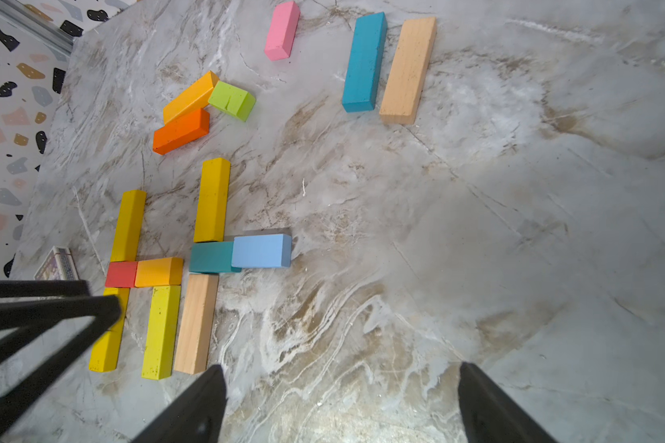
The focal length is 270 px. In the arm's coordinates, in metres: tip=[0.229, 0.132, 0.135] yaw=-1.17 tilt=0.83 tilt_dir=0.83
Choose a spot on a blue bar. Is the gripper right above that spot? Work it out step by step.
Blue bar: pixel (364, 62)
Going straight down, the gripper lands at: (412, 341)
Error right in the image ≈ -0.026 m
Error up in the image ≈ 0.233 m
Image right, in the arm's axes = (cos(yaw), sin(yaw)) = (cos(-1.17), sin(-1.17)) = (0.390, -0.921)
Image up, in the arm's axes = (-sin(yaw), cos(yaw)) = (0.921, 0.390)
Move = error right · image right + error up · image up = -0.026 · (0.390, -0.921) + 0.233 · (0.921, 0.390) = (0.204, 0.115) m
Target = tip + move = (0.229, 0.132) + (0.204, 0.115) = (0.433, 0.247) m
Distance to move = √(0.204² + 0.115²) = 0.234 m
Lined up (within 0.02 m)? 0.234 ≥ 0.02, so no
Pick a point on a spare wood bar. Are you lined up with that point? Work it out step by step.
Spare wood bar: pixel (407, 70)
Going straight down, the gripper lands at: (412, 341)
Error right in the image ≈ 0.013 m
Error up in the image ≈ 0.210 m
Image right, in the arm's axes = (cos(yaw), sin(yaw)) = (cos(-1.17), sin(-1.17)) = (0.390, -0.921)
Image up, in the arm's axes = (-sin(yaw), cos(yaw)) = (0.921, 0.390)
Move = error right · image right + error up · image up = 0.013 · (0.390, -0.921) + 0.210 · (0.921, 0.390) = (0.198, 0.070) m
Target = tip + move = (0.229, 0.132) + (0.198, 0.070) = (0.427, 0.202) m
Distance to move = √(0.198² + 0.070²) = 0.210 m
Lined up (within 0.02 m)? 0.210 ≥ 0.02, so no
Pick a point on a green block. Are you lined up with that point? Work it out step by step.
Green block: pixel (232, 100)
Going straight down, the gripper lands at: (412, 341)
Error right in the image ≈ -0.189 m
Error up in the image ≈ 0.241 m
Image right, in the arm's axes = (cos(yaw), sin(yaw)) = (cos(-1.17), sin(-1.17)) = (0.390, -0.921)
Image up, in the arm's axes = (-sin(yaw), cos(yaw)) = (0.921, 0.390)
Move = error right · image right + error up · image up = -0.189 · (0.390, -0.921) + 0.241 · (0.921, 0.390) = (0.148, 0.268) m
Target = tip + move = (0.229, 0.132) + (0.148, 0.268) = (0.377, 0.400) m
Distance to move = √(0.148² + 0.268²) = 0.306 m
Lined up (within 0.02 m)? 0.306 ≥ 0.02, so no
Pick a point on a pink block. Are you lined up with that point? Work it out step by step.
Pink block: pixel (282, 31)
Going straight down, the gripper lands at: (412, 341)
Error right in the image ≈ -0.124 m
Error up in the image ≈ 0.308 m
Image right, in the arm's axes = (cos(yaw), sin(yaw)) = (cos(-1.17), sin(-1.17)) = (0.390, -0.921)
Image up, in the arm's axes = (-sin(yaw), cos(yaw)) = (0.921, 0.390)
Move = error right · image right + error up · image up = -0.124 · (0.390, -0.921) + 0.308 · (0.921, 0.390) = (0.235, 0.234) m
Target = tip + move = (0.229, 0.132) + (0.235, 0.234) = (0.464, 0.366) m
Distance to move = √(0.235² + 0.234²) = 0.332 m
Lined up (within 0.02 m)? 0.332 ≥ 0.02, so no
